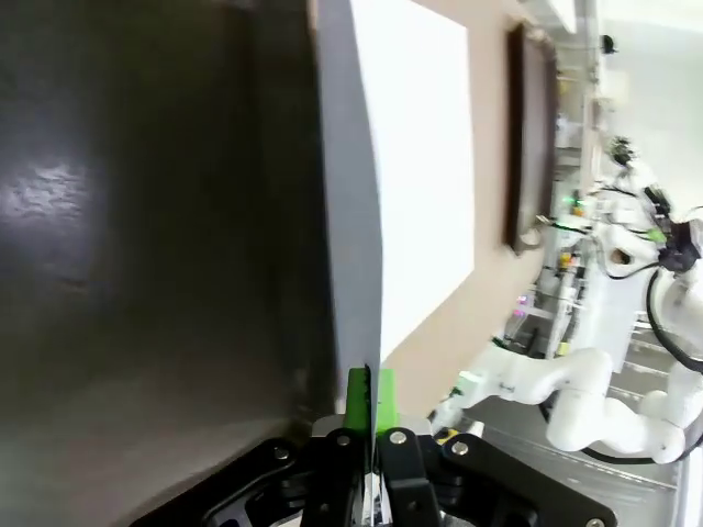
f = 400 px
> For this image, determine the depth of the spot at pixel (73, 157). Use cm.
12.8 cm
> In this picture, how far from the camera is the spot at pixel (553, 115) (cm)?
71.6 cm
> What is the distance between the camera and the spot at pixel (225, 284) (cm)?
20.8 cm
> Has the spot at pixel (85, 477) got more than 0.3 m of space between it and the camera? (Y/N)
N
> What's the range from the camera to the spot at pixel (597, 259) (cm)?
196.4 cm
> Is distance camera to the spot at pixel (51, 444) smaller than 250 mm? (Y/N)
Y
